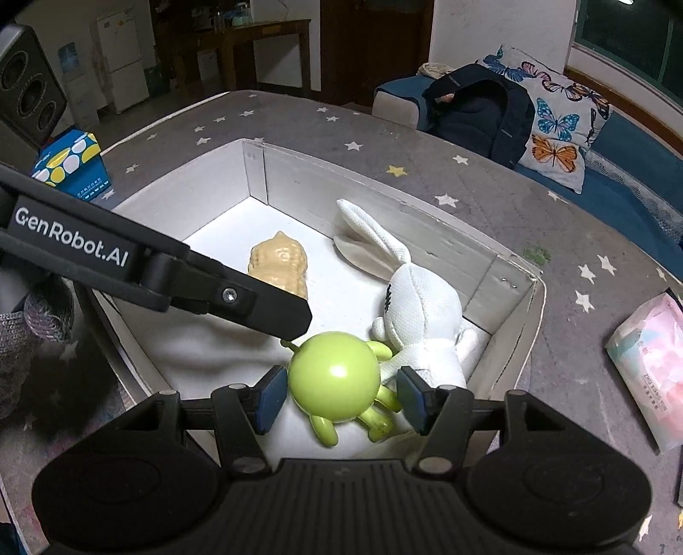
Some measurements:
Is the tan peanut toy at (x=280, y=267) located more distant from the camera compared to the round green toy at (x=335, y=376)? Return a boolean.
true

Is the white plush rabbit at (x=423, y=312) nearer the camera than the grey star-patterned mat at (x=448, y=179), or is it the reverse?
white plush rabbit

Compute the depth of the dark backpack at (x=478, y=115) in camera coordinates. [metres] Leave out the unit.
0.940

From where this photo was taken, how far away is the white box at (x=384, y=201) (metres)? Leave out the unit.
0.213

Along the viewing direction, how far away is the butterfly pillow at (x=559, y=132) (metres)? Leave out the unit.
0.981

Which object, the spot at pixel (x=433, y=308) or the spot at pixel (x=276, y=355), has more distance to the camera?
spot at pixel (x=276, y=355)

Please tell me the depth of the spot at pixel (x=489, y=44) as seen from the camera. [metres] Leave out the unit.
1.180

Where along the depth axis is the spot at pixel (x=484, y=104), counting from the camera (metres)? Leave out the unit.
0.912

